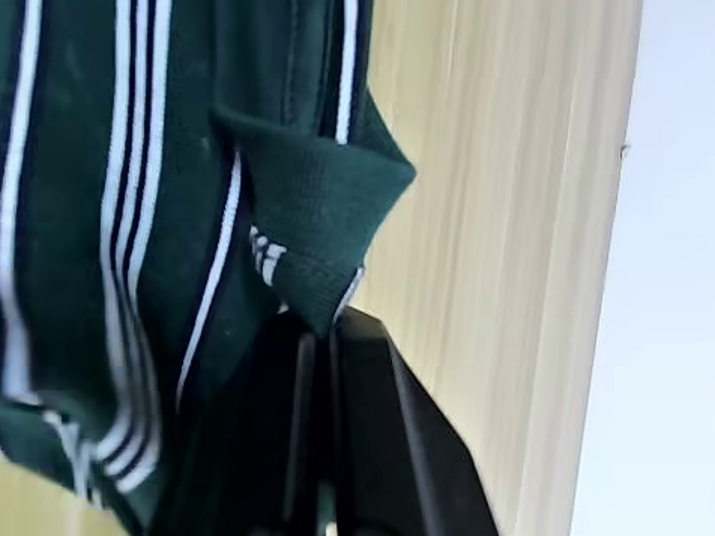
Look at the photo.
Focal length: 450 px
Let me know the depth of the T-shirt at (72, 113). (Unit: centimetres) 8.9 cm
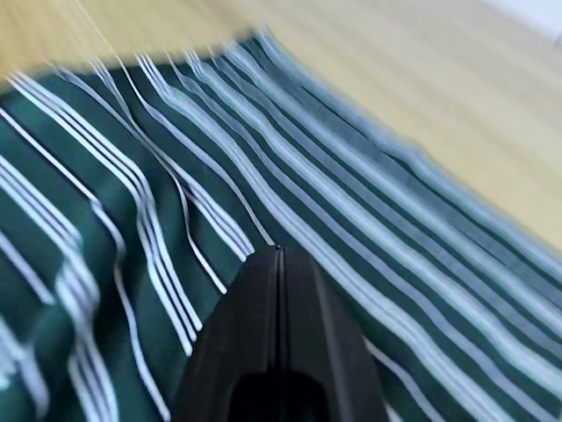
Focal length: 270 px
Let me know the depth of pixel (323, 331). (Unit: centimetres) 6.1 cm
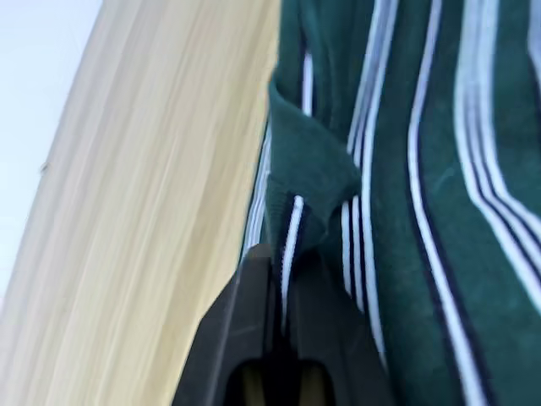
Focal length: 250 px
Let me know the depth of pixel (504, 140). (Unit: centimetres) 7.7 cm
